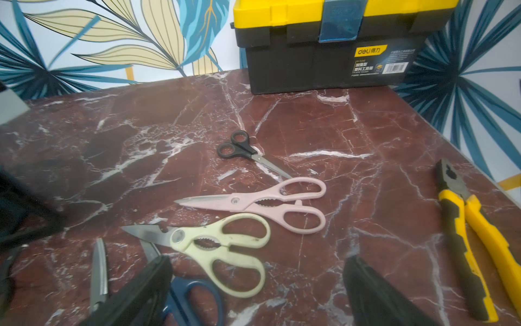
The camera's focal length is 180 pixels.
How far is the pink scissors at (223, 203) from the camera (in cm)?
25.1
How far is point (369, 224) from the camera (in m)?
0.226
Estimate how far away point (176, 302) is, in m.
0.186
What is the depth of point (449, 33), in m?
0.325
